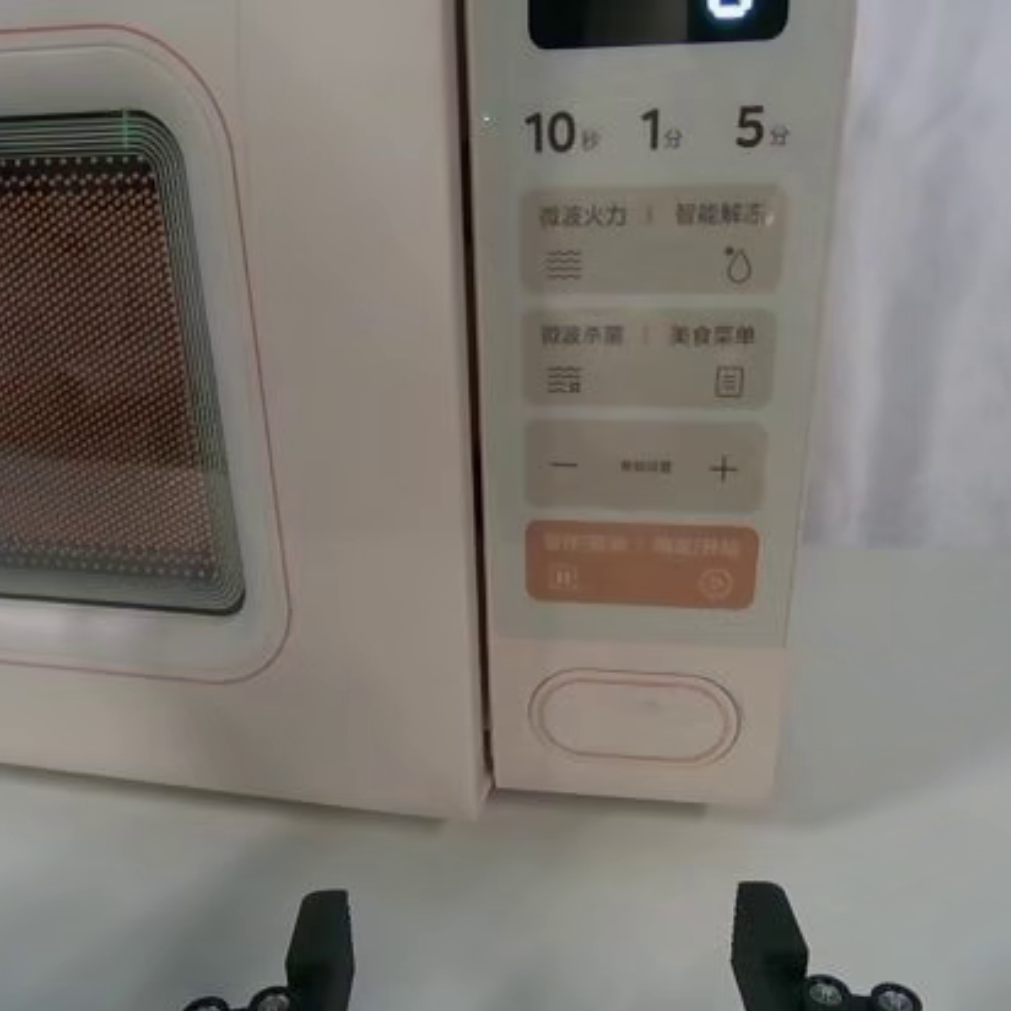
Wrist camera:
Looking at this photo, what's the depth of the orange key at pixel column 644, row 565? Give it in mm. About 248mm
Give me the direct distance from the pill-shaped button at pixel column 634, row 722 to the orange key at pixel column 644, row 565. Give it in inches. About 2in
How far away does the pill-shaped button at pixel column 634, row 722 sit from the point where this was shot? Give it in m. About 0.27m
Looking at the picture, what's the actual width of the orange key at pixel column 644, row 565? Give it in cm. About 2cm
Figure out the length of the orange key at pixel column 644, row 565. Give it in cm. About 6cm
